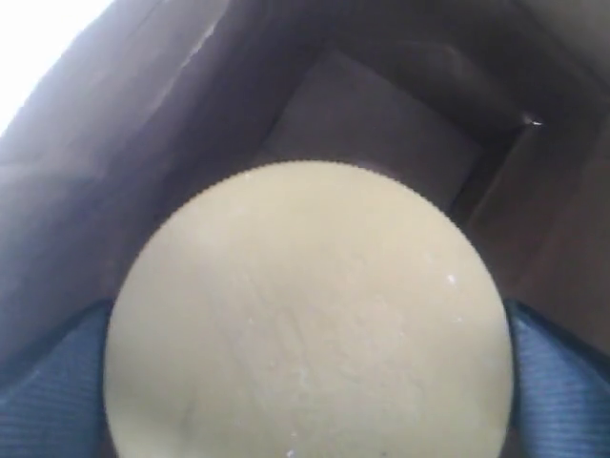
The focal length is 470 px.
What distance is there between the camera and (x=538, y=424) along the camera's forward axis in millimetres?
100

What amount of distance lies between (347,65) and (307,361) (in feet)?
0.796

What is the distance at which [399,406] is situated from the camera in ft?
0.336

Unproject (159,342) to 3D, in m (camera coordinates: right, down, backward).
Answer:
(-0.032, 0.029, -0.104)

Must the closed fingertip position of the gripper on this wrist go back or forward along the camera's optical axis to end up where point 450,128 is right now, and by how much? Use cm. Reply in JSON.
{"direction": "forward", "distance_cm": 18.2}

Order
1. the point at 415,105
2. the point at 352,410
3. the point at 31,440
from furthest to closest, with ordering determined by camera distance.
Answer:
the point at 415,105, the point at 352,410, the point at 31,440

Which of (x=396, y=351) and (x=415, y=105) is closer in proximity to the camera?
(x=396, y=351)

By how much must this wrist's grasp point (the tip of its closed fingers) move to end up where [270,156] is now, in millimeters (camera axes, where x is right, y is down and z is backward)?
(-23, -65, -182)

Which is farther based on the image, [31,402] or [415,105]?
[415,105]

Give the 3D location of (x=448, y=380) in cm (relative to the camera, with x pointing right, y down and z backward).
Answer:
(3.2, 3.8, -10.3)

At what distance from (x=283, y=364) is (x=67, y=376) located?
0.142 feet

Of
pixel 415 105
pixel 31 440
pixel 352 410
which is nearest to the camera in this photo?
pixel 31 440

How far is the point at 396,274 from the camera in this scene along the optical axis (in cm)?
10.6

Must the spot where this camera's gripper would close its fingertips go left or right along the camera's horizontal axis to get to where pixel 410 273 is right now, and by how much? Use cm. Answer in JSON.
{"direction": "right", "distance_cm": 2.2}

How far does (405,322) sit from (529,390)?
30 mm

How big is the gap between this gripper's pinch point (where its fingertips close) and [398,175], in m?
0.196

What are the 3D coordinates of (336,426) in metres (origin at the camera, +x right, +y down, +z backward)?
(0.007, 0.047, -0.102)

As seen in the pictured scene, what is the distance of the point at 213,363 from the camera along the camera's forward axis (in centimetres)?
10.3

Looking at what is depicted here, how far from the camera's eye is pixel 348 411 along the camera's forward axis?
102mm

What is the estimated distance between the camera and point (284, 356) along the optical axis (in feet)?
0.339

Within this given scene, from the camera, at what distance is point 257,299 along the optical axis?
10.5cm

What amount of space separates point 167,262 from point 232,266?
0.015m

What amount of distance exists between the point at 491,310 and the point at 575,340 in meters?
0.017

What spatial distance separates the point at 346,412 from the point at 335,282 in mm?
28

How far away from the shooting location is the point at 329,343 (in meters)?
0.104

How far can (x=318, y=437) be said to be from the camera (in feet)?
0.332
